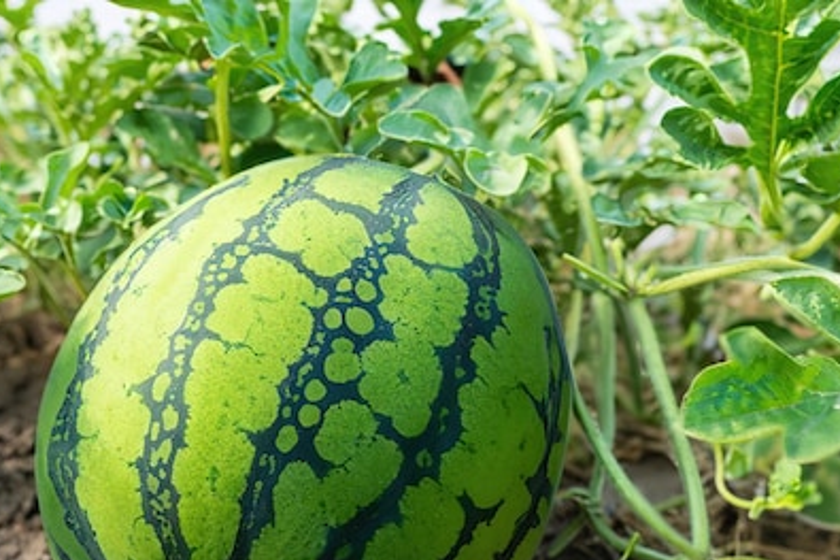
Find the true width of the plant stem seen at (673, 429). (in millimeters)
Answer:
8
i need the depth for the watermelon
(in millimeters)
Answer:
802
